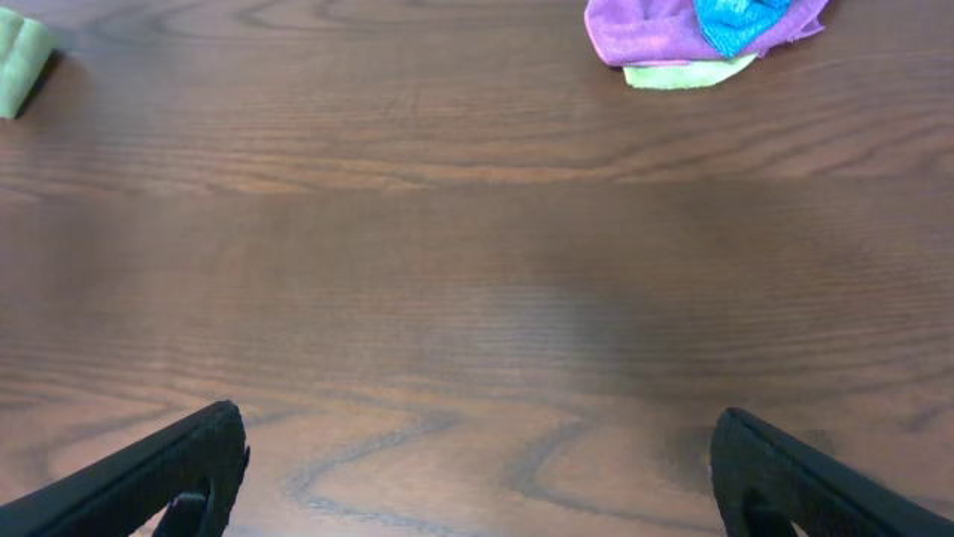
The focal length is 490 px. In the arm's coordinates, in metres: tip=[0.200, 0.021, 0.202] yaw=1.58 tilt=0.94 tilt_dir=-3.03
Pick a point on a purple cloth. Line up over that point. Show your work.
Purple cloth: pixel (644, 30)
Spot straight below the gripper: (525, 501)
Gap right in the image ~ 0.114 m
Gap up in the image ~ 0.339 m
Image right, in the arm's axes = (cos(yaw), sin(yaw)) = (cos(1.58), sin(1.58)) = (-0.009, 1.000)
Image up, in the arm's axes = (-sin(yaw), cos(yaw)) = (-1.000, -0.009)
Move = gap right * image right + gap up * image up = 0.114 * (-0.009, 1.000) + 0.339 * (-1.000, -0.009) = (-0.340, 0.111) m
Target = tip + move = (0.200, 0.021) + (-0.340, 0.111) = (-0.140, 0.132) m
Length of the move = sqrt((-0.340)**2 + 0.111**2) = 0.358 m
Lined up already (within 0.02 m)? 0.358 >= 0.02, so no
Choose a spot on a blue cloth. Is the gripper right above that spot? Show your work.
Blue cloth: pixel (737, 21)
Spot straight below the gripper: (525, 501)
Gap right in the image ~ 0.177 m
Gap up in the image ~ 0.321 m
Image right, in the arm's axes = (cos(yaw), sin(yaw)) = (cos(1.58), sin(1.58)) = (-0.009, 1.000)
Image up, in the arm's axes = (-sin(yaw), cos(yaw)) = (-1.000, -0.009)
Move = gap right * image right + gap up * image up = 0.177 * (-0.009, 1.000) + 0.321 * (-1.000, -0.009) = (-0.323, 0.174) m
Target = tip + move = (0.200, 0.021) + (-0.323, 0.174) = (-0.123, 0.195) m
Length of the move = sqrt((-0.323)**2 + 0.174**2) = 0.367 m
Lined up (within 0.02 m)? 0.367 >= 0.02, so no
